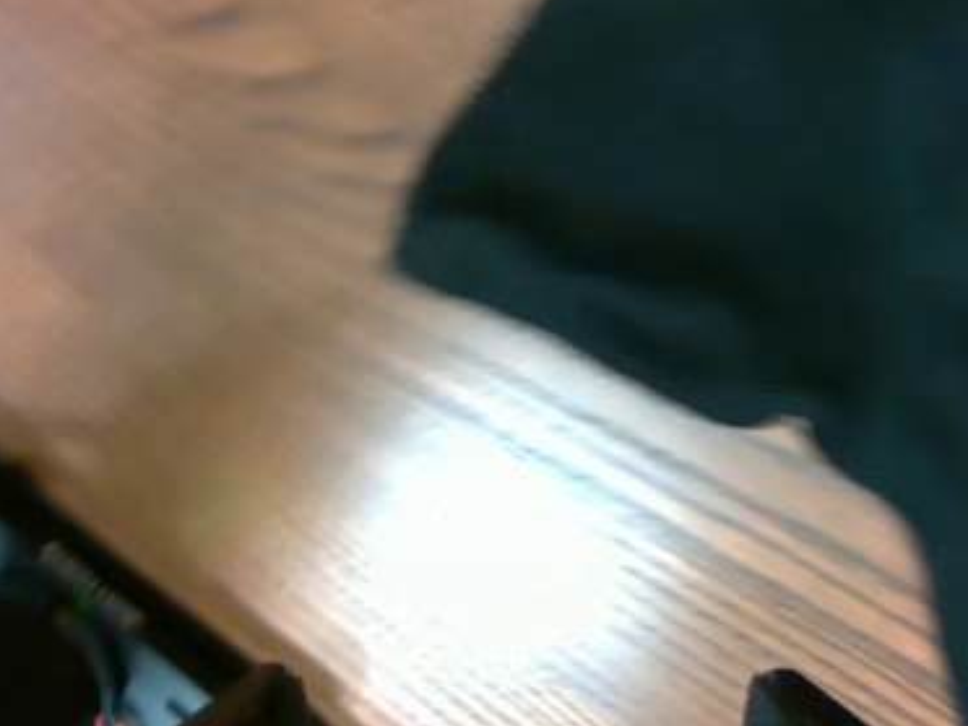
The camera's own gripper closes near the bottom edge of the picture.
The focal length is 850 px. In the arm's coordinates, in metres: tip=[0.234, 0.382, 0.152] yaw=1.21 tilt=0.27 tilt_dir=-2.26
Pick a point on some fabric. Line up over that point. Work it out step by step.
Fabric: pixel (914, 186)
Where the gripper would land: (667, 345)
Offset right in the image ≈ 0.058 m
Offset up in the image ≈ 0.045 m
Image right, in the arm's axes = (cos(yaw), sin(yaw)) = (cos(1.21), sin(1.21)) = (0.353, 0.936)
Image up, in the arm's axes = (-sin(yaw), cos(yaw)) = (-0.936, 0.353)
Move = offset right × image right + offset up × image up = 0.058 × (0.353, 0.936) + 0.045 × (-0.936, 0.353) = (-0.022, 0.070) m
New position = tip + move = (0.234, 0.382) + (-0.022, 0.070) = (0.212, 0.452) m
Length of the move = √((-0.022)² + 0.070²) = 0.073 m
Already lined up (within 0.02 m)? 0.073 ≥ 0.02, so no
